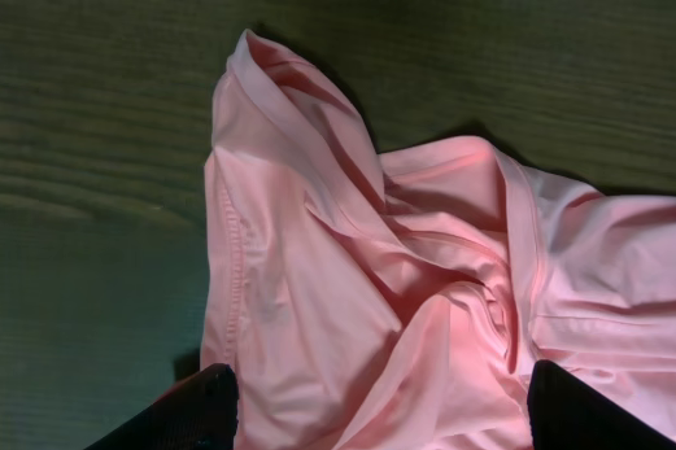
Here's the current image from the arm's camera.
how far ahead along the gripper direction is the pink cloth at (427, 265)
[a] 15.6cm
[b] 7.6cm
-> a
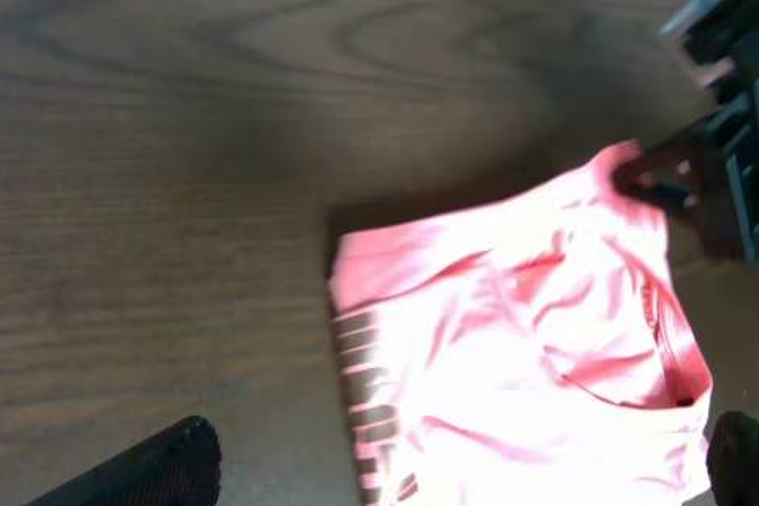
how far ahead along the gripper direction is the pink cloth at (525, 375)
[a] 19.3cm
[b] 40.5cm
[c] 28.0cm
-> a
